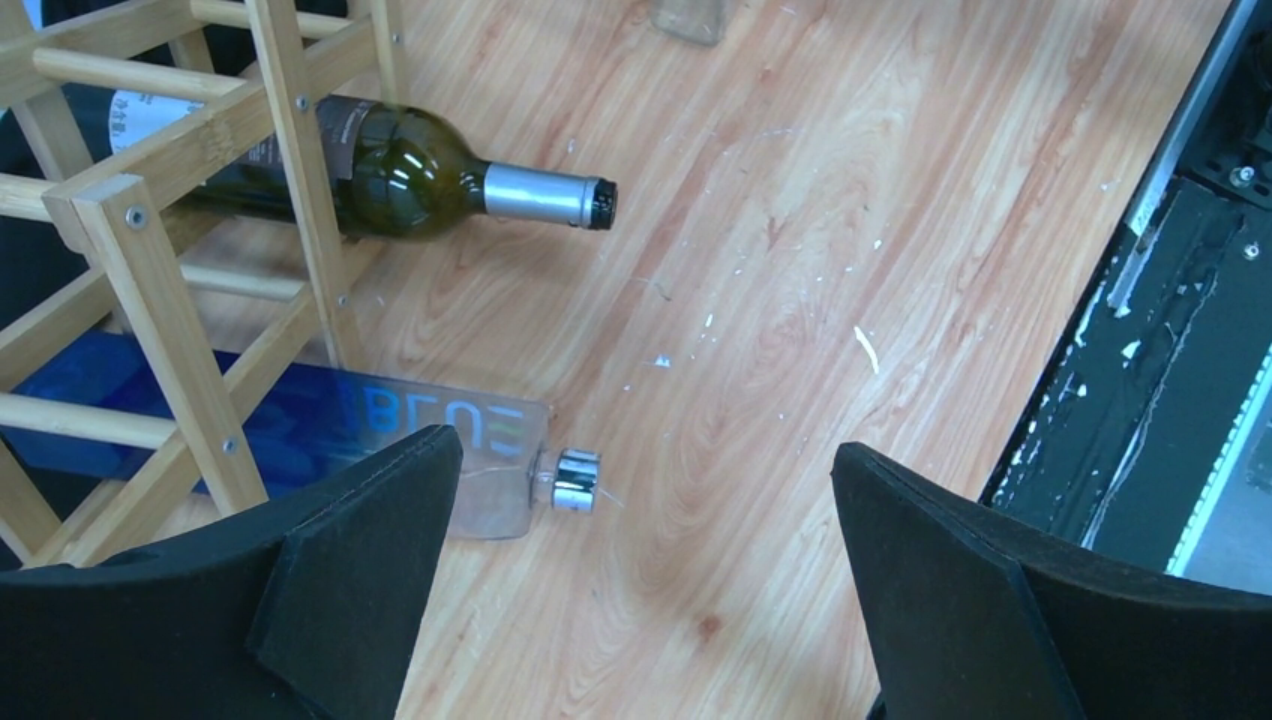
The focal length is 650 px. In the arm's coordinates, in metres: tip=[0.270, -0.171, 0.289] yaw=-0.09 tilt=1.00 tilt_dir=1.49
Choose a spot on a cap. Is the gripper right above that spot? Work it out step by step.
Cap: pixel (576, 480)
Where the gripper would land: (658, 449)
Gap right in the picture ≈ -0.042 m
Gap up in the picture ≈ -0.017 m
Picture right, in the arm's axes = (cos(yaw), sin(yaw)) = (cos(-0.09), sin(-0.09)) = (0.996, -0.090)
Picture up, in the arm's axes = (-sin(yaw), cos(yaw)) = (0.090, 0.996)
Move = gap right · picture right + gap up · picture up = -0.042 · (0.996, -0.090) + (-0.017) · (0.090, 0.996) = (-0.043, -0.013) m
Goal = tip + move = (0.270, -0.171) + (-0.043, -0.013) = (0.227, -0.184) m
Distance to move = √((-0.043)² + (-0.013)²) = 0.045 m
Lined up (within 0.02 m)? 0.045 ≥ 0.02, so no
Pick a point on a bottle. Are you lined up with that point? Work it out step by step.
Bottle: pixel (413, 180)
Where the gripper would land: (658, 449)
Gap right in the picture ≈ -0.129 m
Gap up in the picture ≈ 0.137 m
Picture right, in the arm's axes = (cos(yaw), sin(yaw)) = (cos(-0.09), sin(-0.09)) = (0.996, -0.090)
Picture up, in the arm's axes = (-sin(yaw), cos(yaw)) = (0.090, 0.996)
Move = gap right · picture right + gap up · picture up = -0.129 · (0.996, -0.090) + 0.137 · (0.090, 0.996) = (-0.116, 0.148) m
Goal = tip + move = (0.270, -0.171) + (-0.116, 0.148) = (0.154, -0.023) m
Distance to move = √((-0.116)² + 0.148²) = 0.188 m
Lined up (within 0.02 m)? 0.188 ≥ 0.02, so no
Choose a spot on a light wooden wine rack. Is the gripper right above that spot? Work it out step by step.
Light wooden wine rack: pixel (117, 216)
Where the gripper would land: (658, 449)
Gap right in the picture ≈ -0.164 m
Gap up in the picture ≈ 0.068 m
Picture right, in the arm's axes = (cos(yaw), sin(yaw)) = (cos(-0.09), sin(-0.09)) = (0.996, -0.090)
Picture up, in the arm's axes = (-sin(yaw), cos(yaw)) = (0.090, 0.996)
Move = gap right · picture right + gap up · picture up = -0.164 · (0.996, -0.090) + 0.068 · (0.090, 0.996) = (-0.157, 0.082) m
Goal = tip + move = (0.270, -0.171) + (-0.157, 0.082) = (0.113, -0.089) m
Distance to move = √((-0.157)² + 0.082²) = 0.177 m
Lined up (within 0.02 m)? 0.177 ≥ 0.02, so no
